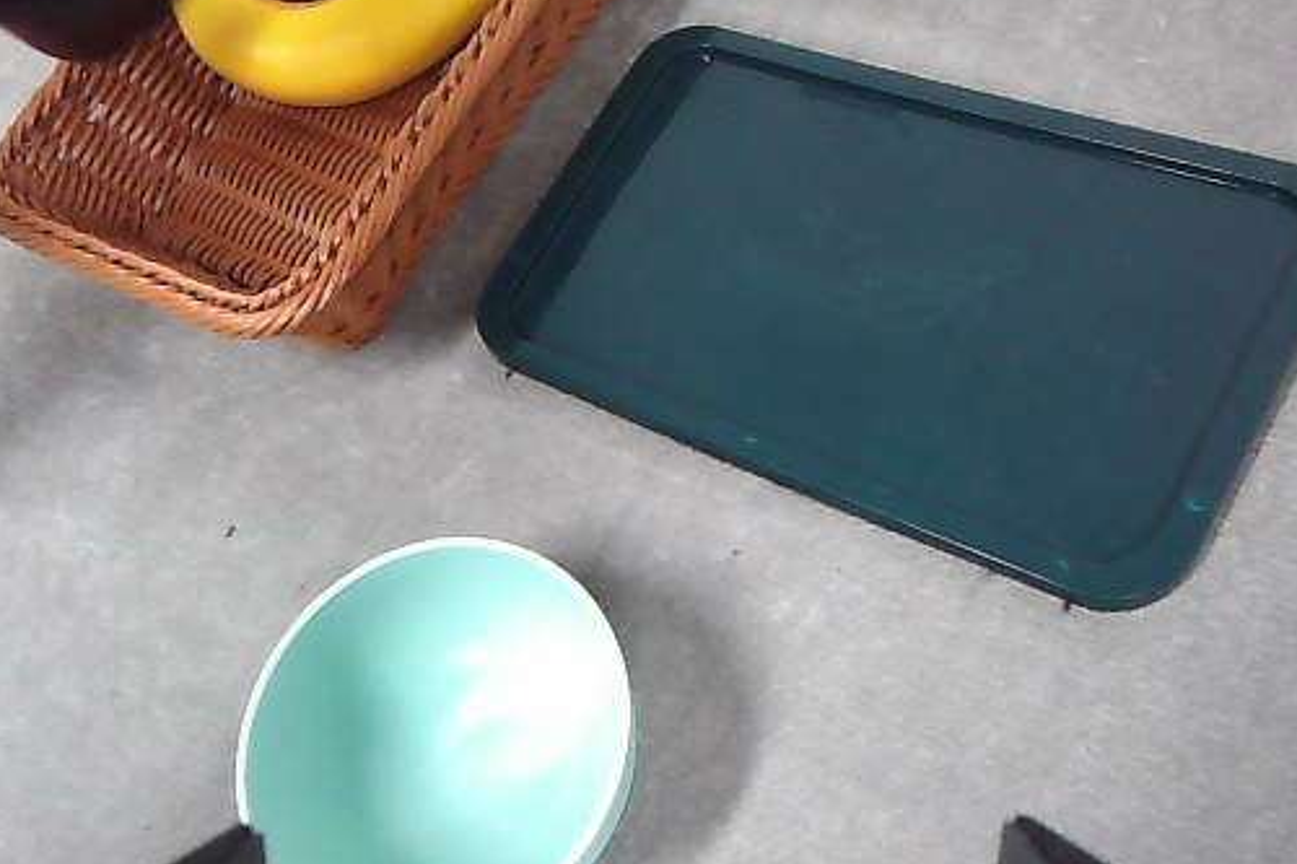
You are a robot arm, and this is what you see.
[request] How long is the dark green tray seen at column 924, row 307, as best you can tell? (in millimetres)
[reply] About 272 millimetres.
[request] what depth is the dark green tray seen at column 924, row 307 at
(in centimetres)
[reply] About 39.7 centimetres.
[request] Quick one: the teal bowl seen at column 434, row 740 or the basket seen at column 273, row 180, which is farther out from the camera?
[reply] The basket.
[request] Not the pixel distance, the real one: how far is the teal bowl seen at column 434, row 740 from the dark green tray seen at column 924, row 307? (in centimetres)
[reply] About 22.1 centimetres.
